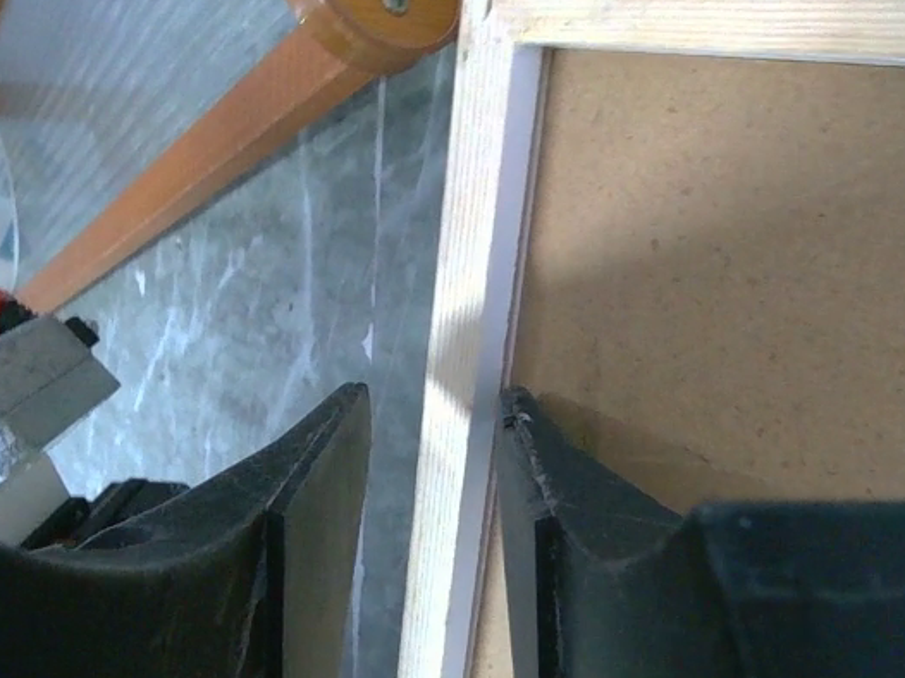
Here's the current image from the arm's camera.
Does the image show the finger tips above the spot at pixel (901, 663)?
Yes.
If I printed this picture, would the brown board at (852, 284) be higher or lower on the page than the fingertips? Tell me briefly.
The brown board at (852, 284) is higher in the picture.
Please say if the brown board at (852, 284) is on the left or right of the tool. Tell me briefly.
Right, no doubt.
